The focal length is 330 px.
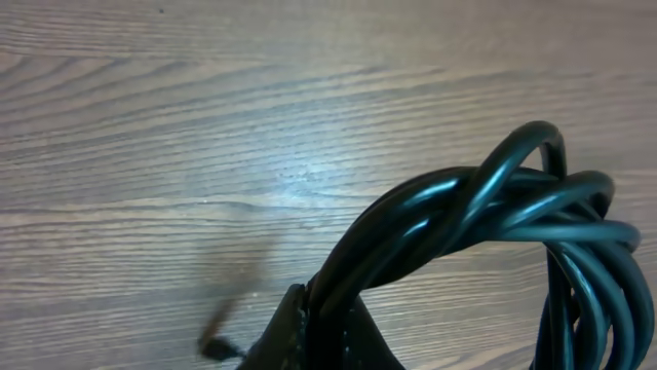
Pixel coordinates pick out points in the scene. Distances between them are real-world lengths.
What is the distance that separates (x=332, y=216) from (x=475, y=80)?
0.696 ft

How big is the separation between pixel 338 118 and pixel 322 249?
0.395 ft

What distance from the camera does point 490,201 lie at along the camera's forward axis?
79mm

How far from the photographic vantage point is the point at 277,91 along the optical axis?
0.993ft

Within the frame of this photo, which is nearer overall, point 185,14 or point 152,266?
point 152,266

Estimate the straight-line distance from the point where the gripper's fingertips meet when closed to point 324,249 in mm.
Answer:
201

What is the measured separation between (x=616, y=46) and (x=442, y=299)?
0.377 m

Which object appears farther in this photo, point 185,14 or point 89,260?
point 185,14

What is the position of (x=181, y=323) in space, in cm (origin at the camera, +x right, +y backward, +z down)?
(-11.8, -26.3, 10.9)

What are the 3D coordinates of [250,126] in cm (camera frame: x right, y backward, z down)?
(-6.9, -29.3, -5.1)

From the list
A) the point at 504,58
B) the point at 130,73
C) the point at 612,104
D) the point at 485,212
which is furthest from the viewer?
the point at 612,104

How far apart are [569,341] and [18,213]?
1.119 feet

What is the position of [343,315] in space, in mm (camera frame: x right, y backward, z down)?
(3, -79, 31)

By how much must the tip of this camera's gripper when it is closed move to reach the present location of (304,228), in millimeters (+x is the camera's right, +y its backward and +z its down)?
(-21, -198, 4)

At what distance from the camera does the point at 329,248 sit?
0.969 ft

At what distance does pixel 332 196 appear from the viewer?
302mm

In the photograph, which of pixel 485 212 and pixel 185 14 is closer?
pixel 485 212

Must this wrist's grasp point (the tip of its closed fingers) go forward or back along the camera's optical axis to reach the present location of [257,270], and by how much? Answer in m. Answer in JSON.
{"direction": "forward", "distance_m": 0.185}

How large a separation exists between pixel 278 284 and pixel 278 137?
0.418 feet

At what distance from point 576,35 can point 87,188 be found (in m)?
0.530

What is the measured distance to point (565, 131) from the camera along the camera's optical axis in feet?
1.209

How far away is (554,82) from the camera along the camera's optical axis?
37.4cm

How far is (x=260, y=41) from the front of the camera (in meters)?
0.305

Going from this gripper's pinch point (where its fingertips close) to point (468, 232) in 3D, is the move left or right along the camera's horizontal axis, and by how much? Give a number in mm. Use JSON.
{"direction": "right", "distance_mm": 35}

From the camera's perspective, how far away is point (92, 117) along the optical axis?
0.875 feet

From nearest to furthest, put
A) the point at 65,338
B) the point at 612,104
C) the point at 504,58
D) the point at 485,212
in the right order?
the point at 485,212, the point at 65,338, the point at 504,58, the point at 612,104

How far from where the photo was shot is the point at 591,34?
395mm
